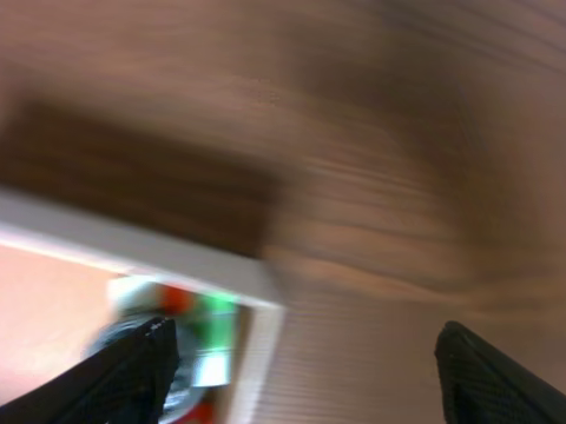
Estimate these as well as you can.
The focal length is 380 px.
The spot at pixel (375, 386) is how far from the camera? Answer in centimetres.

27.0 cm.

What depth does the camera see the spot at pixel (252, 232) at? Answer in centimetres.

The spot at pixel (252, 232) sits about 25.5 cm away.

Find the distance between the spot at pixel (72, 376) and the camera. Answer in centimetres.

It's roughly 6.5 cm from the lens.

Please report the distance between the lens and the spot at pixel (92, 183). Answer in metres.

Depth: 0.241 m.

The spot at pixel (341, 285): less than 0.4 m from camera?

yes

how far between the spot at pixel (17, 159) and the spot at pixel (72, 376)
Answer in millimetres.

About 219 mm apart.

